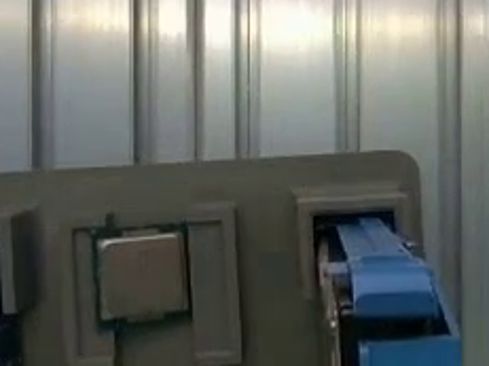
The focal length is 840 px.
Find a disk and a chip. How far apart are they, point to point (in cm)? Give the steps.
Disk: pixel (390, 318), depth ~ 17.2 cm
Chip: pixel (140, 276), depth ~ 31.0 cm
Gap in the image plane ~ 8.3 cm
Depth gap = 31.0 - 17.2 = 13.8 cm
Total distance = sqrt(gap in the image plane**2 + depth gap**2) = sqrt(8.3**2 + 13.8**2) = 16.1 cm
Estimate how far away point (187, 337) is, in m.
0.319
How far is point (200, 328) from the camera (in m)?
0.312
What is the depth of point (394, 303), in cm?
16.8
